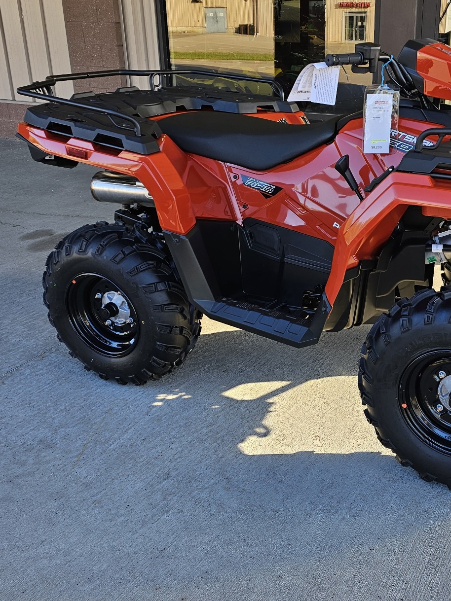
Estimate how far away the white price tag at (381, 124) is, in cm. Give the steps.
Endpoints: (380, 86), (371, 153)
Actual size ≈ 23.3 cm
Apparent size = √((380 - 371)² + (153 - 86)²) = 68 px
Focal length ≈ 640 px
Depth = focal length × actual size / apparent size = 640 × 23.3 / 68 = 219.3 cm
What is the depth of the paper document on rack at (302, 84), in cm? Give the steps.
Endpoints: (314, 63), (297, 101)
Actual size ≈ 15.2 cm
Apparent size = √((314 - 297)² + (101 - 63)²) = 42 px
Depth = focal length × actual size / apparent size = 640 × 15.2 / 42 = 231.6 cm
